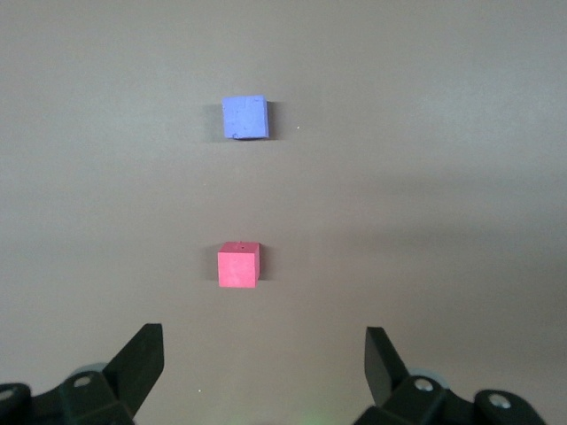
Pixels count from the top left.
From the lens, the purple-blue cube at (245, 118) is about 50 cm away.
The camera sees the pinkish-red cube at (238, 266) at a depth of 55 cm.
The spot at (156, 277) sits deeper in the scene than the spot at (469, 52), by 9 cm.
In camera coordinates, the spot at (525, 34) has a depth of 52 cm.
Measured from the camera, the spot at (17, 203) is 60 cm away.
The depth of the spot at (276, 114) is 56 cm.
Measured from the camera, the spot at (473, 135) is 55 cm away.
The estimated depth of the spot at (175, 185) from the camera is 59 cm.
